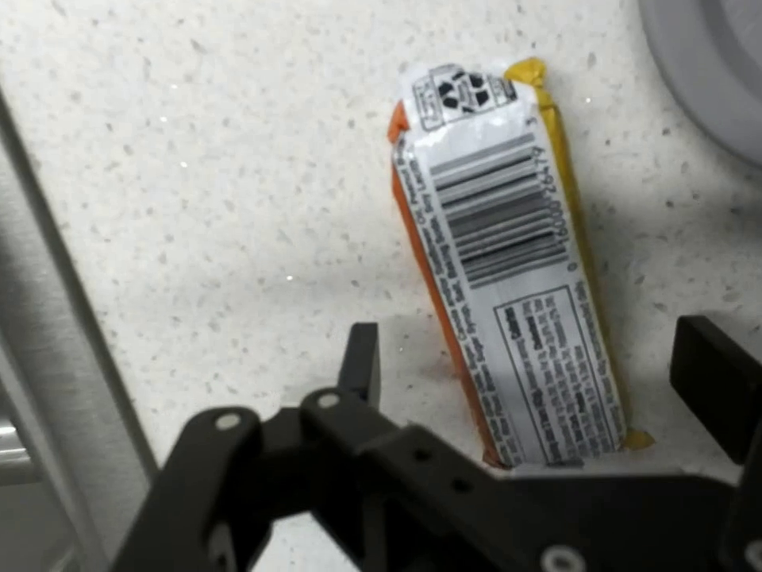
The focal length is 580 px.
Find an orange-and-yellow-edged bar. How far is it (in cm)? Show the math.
Location: (509, 271)
Opposite edges: (427, 287), (586, 243)
Span in pixels = √((586 − 427)² + (287 − 243)²) = 165 px
True span ≈ 4.0 cm
Depth = focal length × true span ÷ span in pixels = 580 × 4.0 ÷ 165 = 14.1 cm
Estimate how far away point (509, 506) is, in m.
0.078
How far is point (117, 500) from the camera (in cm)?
21.0
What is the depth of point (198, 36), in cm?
15.0
